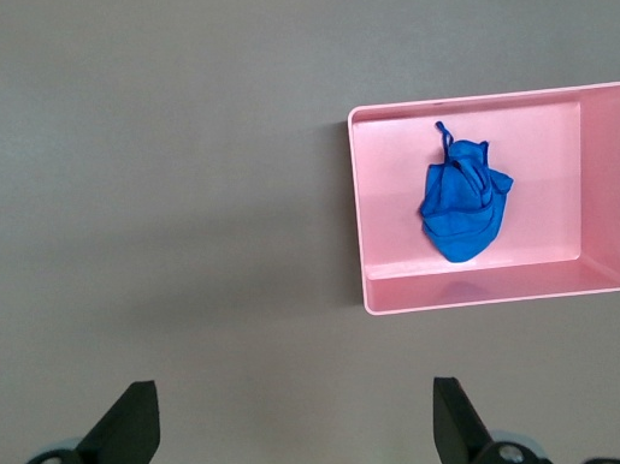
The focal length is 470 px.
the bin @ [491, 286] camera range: 58.6 centimetres.
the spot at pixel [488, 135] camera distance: 59.9 centimetres.
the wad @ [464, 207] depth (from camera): 59.3 centimetres.
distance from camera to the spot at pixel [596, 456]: 69.2 centimetres.
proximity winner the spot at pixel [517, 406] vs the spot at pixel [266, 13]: The spot at pixel [266, 13].
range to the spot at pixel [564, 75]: 57.8 centimetres.
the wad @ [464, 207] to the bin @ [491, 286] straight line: 10.7 centimetres.
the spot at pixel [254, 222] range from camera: 63.2 centimetres.
